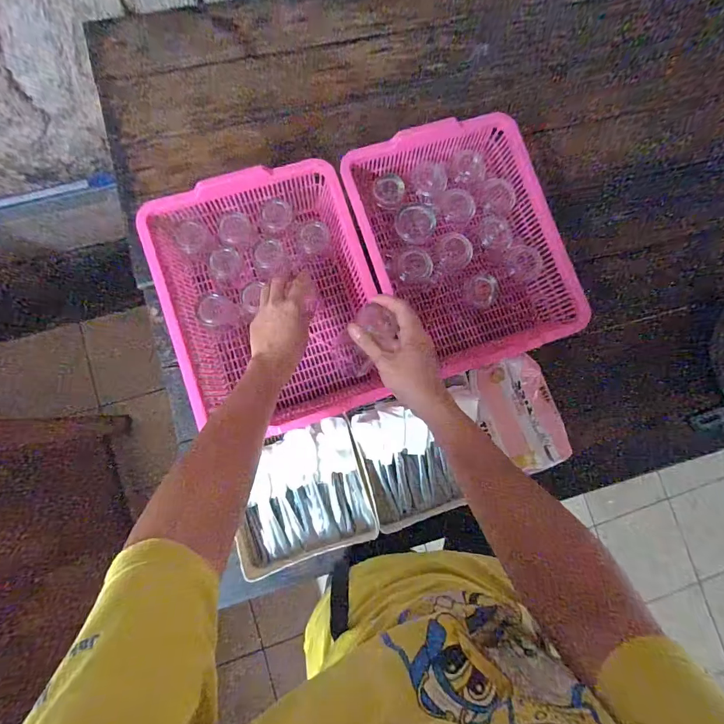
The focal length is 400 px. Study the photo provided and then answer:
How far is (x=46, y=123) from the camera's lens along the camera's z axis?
3.330 ft

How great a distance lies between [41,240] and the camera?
4.120 feet

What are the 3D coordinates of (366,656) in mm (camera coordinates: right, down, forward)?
(3, 216, 294)

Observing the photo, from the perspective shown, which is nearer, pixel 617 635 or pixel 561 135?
pixel 617 635

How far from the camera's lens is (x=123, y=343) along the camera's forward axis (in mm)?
1363

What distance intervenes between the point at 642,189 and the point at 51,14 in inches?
44.80

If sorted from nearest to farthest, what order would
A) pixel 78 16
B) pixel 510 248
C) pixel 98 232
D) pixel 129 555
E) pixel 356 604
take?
pixel 129 555, pixel 356 604, pixel 510 248, pixel 78 16, pixel 98 232

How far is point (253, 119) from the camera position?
758 mm

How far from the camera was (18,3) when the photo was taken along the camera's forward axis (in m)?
0.76

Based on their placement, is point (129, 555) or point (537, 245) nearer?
point (129, 555)

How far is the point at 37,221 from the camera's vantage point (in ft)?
3.98

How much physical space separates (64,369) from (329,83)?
1.20 meters

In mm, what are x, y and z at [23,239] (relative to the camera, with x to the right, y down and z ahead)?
(-1046, -377, 1237)

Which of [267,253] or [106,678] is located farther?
[267,253]

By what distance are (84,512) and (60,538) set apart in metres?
0.06

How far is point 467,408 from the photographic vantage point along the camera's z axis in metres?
0.65

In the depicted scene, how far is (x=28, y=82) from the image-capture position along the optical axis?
0.91 meters

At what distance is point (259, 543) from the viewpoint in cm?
64.0

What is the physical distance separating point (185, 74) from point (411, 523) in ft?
2.90

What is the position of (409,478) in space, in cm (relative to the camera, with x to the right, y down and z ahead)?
(7.8, 19.0, 65.5)

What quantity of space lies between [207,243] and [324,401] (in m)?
0.31

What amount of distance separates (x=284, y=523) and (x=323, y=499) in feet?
0.24

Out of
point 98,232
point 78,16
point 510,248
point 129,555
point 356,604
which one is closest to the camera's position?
point 129,555
